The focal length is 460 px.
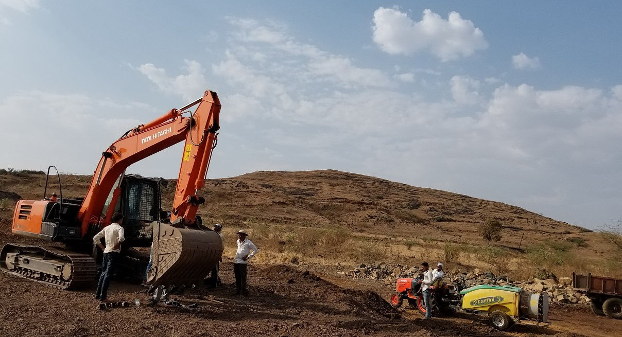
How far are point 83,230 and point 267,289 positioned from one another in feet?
15.4

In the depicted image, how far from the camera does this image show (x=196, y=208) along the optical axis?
8648mm

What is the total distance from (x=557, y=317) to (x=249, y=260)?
462 inches

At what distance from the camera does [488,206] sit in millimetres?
70938

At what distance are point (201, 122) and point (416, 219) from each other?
150 ft

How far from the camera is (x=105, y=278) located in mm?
8602

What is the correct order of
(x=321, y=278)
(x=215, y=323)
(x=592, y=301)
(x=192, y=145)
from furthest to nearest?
(x=321, y=278) > (x=592, y=301) > (x=192, y=145) > (x=215, y=323)

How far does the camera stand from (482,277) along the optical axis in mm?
17562

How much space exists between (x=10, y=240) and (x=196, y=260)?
12559 millimetres

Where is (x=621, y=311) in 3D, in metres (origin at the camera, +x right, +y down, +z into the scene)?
(9.41, 4.32, 14.02)

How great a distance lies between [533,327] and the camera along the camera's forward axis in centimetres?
1139

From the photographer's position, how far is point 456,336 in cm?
926

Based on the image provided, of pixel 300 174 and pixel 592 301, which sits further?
pixel 300 174

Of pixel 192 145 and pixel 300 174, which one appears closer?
pixel 192 145

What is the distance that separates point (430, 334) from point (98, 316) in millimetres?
5507

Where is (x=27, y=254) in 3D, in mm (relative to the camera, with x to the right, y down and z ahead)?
(-6952, 2121, 11359)

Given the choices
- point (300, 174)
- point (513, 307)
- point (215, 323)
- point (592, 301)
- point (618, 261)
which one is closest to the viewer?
point (215, 323)

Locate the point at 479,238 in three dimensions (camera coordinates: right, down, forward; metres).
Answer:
(16.17, 6.74, 44.56)

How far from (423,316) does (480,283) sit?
4.90 metres

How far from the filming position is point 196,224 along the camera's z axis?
8383mm

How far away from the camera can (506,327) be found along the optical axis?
1081 centimetres

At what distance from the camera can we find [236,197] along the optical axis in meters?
46.3

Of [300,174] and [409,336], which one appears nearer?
[409,336]
